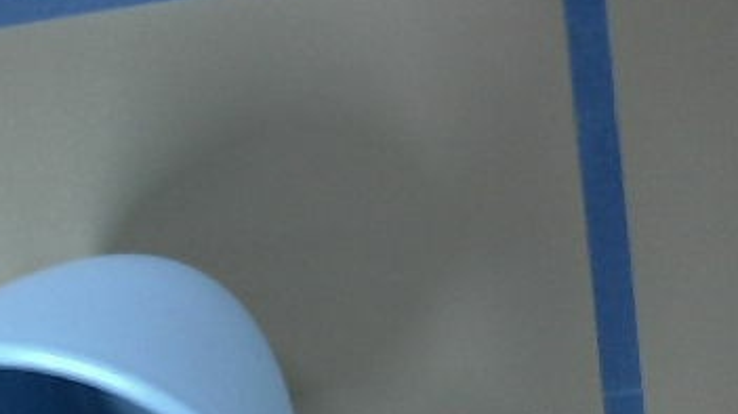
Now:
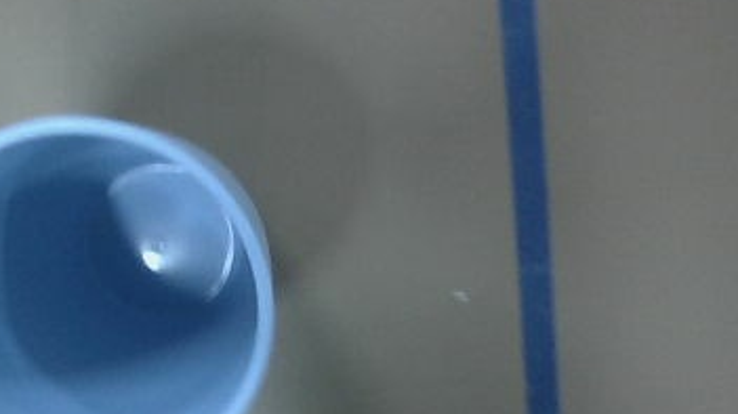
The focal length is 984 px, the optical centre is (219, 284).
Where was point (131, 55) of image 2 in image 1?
[145, 146]
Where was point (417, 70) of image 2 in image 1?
[478, 161]
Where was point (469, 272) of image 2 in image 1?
[544, 394]
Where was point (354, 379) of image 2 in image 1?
out of view
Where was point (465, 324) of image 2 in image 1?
out of view
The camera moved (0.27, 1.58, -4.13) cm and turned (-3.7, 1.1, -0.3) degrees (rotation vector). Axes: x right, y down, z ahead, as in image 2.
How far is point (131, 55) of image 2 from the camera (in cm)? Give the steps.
Same point in image 1: (145, 146)
Lens distortion: small
With the camera's turn undone = (145, 146) rotated by (3.7, -1.1, 0.3) degrees = (126, 80)
Disparity in y = 80 − 55 = 25 px
Pixels from centre = 80 − 284 = -204 px
Depth = (focal length × move down − pixels from centre × move ahead) ÷ disparity = (984 × 1.58 − (-204) × (-4.13)) ÷ 25 = (1554.72 − 842.52) ÷ 25 = 712.2 ÷ 25 = 28.5 cm
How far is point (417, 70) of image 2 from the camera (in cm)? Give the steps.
Same point in image 1: (478, 161)
Lens distortion: small
With the camera's turn undone = (478, 161) rotated by (3.7, -1.1, 0.3) degrees = (461, 98)
Disparity in x = 461 − 417 = 44 px
Pixels from centre = 461 − 219 = 242 px
Depth = (focal length × move right − pixels from centre × move ahead) ÷ disparity = (984 × 0.27 − 242 × (-4.13)) ÷ 44 = (265.68 − (-999.46)) ÷ 44 = 1265.14 ÷ 44 = 28.8 cm
